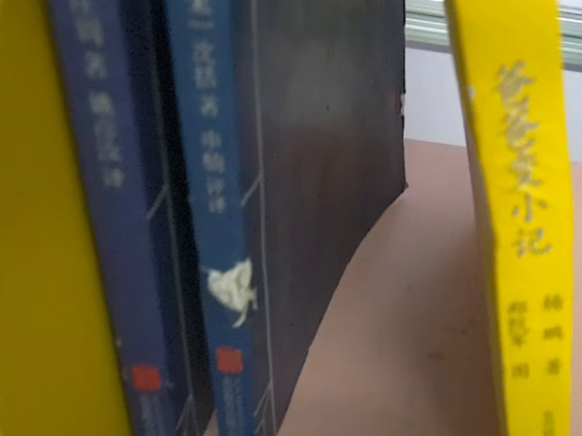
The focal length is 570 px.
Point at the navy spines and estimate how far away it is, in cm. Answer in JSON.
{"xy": [168, 112], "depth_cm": 8.5}
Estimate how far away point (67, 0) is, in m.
0.07
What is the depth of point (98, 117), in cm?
7.6
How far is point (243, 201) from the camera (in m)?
0.09
